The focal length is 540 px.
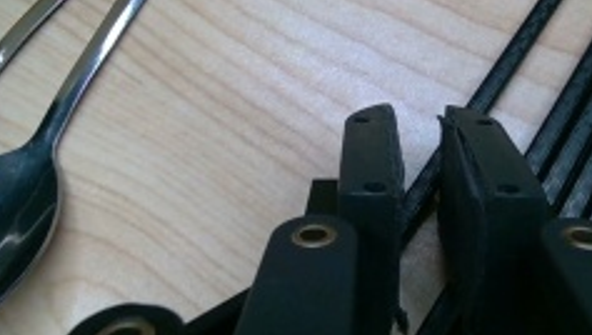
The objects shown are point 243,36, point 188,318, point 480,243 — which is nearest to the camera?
point 480,243

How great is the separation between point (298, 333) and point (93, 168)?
84 millimetres

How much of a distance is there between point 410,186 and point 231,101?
51mm

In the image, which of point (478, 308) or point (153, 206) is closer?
point (478, 308)

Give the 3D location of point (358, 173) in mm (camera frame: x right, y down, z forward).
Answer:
(9, 1, 79)

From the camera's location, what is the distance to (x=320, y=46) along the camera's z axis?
5.08 inches

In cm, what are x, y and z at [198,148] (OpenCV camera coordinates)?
(-2.1, -0.4, 12.4)

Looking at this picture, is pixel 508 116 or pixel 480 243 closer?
pixel 480 243

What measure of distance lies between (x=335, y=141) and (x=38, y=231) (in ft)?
0.202

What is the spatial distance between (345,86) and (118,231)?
5.8 centimetres

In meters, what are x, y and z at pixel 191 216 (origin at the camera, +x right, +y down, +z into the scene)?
(-0.021, 0.010, 0.118)

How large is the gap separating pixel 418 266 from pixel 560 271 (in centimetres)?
3.1

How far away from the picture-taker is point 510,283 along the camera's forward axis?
73 millimetres

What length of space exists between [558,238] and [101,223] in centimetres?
9.2

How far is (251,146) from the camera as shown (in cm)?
12.2

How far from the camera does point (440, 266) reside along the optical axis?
90 millimetres

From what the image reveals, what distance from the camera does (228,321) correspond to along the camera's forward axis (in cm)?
6.8

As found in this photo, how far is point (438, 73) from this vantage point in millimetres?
121

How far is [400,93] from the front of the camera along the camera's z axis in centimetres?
12.1

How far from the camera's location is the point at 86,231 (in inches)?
4.77

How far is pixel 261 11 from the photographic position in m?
0.136

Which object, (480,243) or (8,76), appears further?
(8,76)

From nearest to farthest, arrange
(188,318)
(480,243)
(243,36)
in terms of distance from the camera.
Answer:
(480,243)
(188,318)
(243,36)
